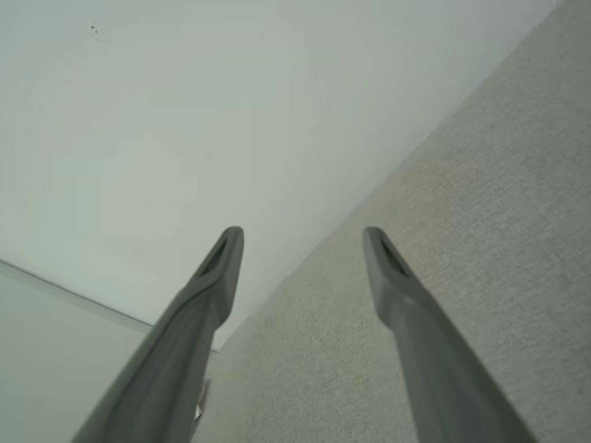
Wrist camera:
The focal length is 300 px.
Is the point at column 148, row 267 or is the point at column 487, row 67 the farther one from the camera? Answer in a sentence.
Of the pair the point at column 148, row 267 and the point at column 487, row 67, the one farther out is the point at column 148, row 267.
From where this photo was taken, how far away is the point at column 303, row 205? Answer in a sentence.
The estimated depth of the point at column 303, row 205 from the camera is 66.1 cm.
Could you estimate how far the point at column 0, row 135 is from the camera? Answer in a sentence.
Relative to the camera, the point at column 0, row 135 sits at a depth of 64.9 cm.
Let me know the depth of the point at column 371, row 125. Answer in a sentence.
Looking through the camera, the point at column 371, row 125 is about 54.7 cm away.
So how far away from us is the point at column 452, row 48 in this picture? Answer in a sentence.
Seen from the camera, the point at column 452, row 48 lies at a depth of 46.5 cm.
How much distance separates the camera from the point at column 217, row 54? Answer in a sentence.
The point at column 217, row 54 appears at a camera distance of 50.9 cm.
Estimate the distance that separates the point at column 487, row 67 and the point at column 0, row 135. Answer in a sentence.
The vector from the point at column 487, row 67 to the point at column 0, row 135 has a length of 99.5 cm.
